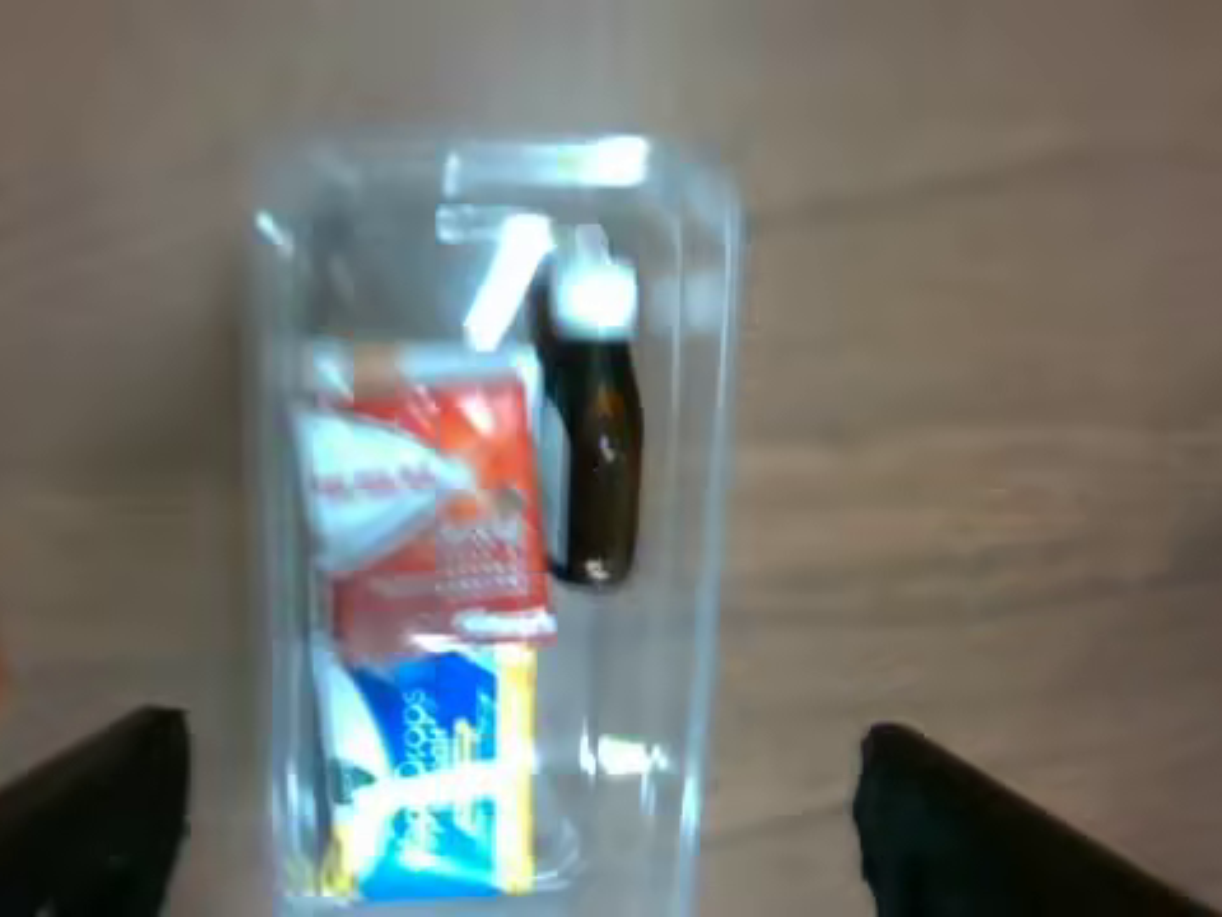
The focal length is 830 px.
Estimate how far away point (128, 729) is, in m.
0.084
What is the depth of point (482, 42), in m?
0.295
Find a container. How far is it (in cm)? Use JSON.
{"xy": [406, 227], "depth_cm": 30.5}
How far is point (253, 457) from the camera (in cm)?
31.7
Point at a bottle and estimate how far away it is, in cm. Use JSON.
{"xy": [586, 327], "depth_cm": 27.6}
